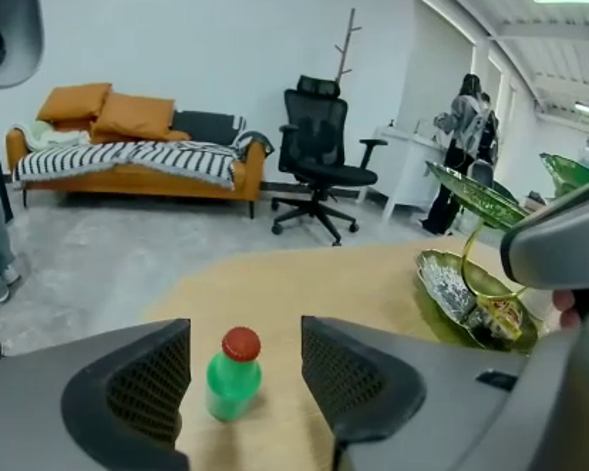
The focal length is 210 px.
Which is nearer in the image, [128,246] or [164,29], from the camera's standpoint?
[128,246]

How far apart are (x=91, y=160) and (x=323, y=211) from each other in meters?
1.54

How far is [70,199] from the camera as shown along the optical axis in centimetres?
103.7

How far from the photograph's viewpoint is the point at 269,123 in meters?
1.73

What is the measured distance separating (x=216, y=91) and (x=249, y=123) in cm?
38.3

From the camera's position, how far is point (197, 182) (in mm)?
1129

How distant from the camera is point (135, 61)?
3.517 ft

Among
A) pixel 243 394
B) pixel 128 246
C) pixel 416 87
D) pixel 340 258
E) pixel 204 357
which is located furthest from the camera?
pixel 416 87

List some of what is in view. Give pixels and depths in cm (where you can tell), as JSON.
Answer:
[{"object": "orange sofa", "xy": [144, 182], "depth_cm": 102.0}, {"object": "tall grey machine", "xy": [19, 2]}, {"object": "office chair", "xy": [317, 165], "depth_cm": 119.7}, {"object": "bottle", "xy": [232, 373], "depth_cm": 11.0}]

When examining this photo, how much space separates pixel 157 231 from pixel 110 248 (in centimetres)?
28.1

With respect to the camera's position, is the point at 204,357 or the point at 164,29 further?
the point at 164,29

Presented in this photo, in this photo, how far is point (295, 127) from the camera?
3.781 feet

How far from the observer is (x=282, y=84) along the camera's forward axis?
1606mm

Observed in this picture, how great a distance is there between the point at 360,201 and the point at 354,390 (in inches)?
96.62

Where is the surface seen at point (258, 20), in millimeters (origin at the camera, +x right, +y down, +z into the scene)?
(-207, -1744, 1264)

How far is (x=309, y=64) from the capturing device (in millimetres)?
1591

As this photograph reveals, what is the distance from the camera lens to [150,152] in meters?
1.05

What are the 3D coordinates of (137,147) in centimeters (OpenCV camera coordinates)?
(-99.8, -56.6, 108.7)
